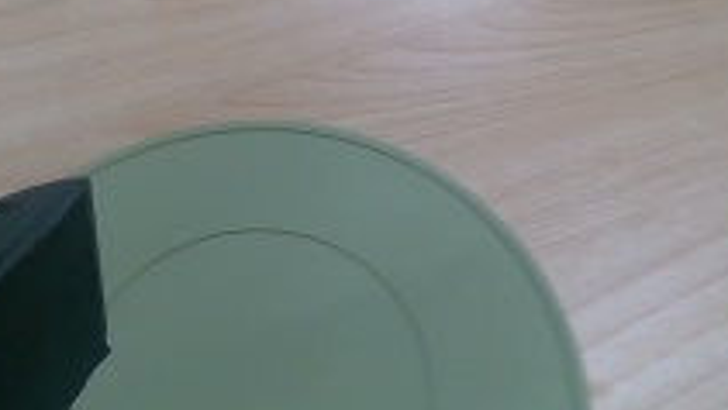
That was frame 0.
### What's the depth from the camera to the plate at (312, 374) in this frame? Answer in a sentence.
Along the camera's viewing axis, the plate at (312, 374) is 18.1 cm out.

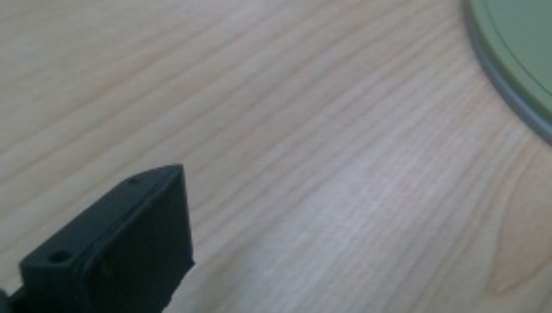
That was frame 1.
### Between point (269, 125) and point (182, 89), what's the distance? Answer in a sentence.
The 3D distance between point (269, 125) and point (182, 89) comes to 3.3 cm.

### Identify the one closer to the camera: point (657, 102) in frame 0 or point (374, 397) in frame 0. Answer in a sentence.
Weighing point (657, 102) in frame 0 against point (374, 397) in frame 0 for camera distance, the nearer is point (374, 397) in frame 0.

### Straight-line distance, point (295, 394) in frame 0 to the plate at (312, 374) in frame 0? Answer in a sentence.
The Euclidean distance from point (295, 394) in frame 0 to the plate at (312, 374) in frame 0 measures 0.6 cm.

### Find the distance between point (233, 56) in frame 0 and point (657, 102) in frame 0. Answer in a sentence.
As the crow flies, point (233, 56) in frame 0 to point (657, 102) in frame 0 is 13.9 cm.

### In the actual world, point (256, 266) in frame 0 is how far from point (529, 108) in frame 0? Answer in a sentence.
Taking depth into account, point (256, 266) in frame 0 and point (529, 108) in frame 0 are 10.2 cm apart.

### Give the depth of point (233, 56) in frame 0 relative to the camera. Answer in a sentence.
From the look of it, point (233, 56) in frame 0 is 24.2 cm from the camera.

